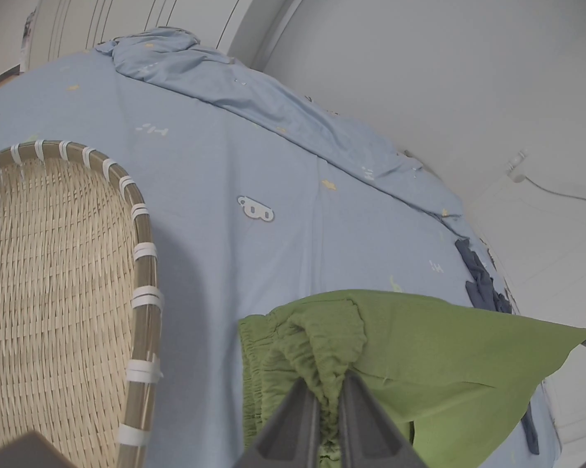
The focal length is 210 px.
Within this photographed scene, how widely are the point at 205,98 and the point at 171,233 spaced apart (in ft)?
1.26

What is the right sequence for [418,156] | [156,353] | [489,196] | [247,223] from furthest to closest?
[418,156] > [489,196] > [247,223] > [156,353]

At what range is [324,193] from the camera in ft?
1.28

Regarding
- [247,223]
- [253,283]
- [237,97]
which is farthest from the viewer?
[237,97]

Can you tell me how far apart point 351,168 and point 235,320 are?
0.46 meters

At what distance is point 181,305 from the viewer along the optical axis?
6.29 inches

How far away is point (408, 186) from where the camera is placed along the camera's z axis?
589 mm

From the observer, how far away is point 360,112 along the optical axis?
1328 mm

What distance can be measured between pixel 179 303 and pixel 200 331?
0.095ft

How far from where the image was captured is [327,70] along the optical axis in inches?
46.45

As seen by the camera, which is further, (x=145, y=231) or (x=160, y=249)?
(x=160, y=249)

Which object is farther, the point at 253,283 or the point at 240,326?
the point at 253,283

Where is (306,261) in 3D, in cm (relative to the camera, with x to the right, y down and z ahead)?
(1.6, 3.3, 25.6)

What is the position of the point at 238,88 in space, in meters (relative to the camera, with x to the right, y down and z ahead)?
(-0.139, -0.355, 0.474)

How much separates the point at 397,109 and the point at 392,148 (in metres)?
0.83

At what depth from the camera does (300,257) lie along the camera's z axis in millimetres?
256

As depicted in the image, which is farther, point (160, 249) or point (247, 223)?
point (247, 223)

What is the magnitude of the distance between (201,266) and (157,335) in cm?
11.3

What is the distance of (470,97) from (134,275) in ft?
6.13

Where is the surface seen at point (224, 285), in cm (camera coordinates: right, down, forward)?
(-6.3, 4.6, 18.9)

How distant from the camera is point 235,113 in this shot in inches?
17.97

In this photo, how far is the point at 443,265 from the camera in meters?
0.45

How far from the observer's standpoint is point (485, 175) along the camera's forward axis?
100.9cm
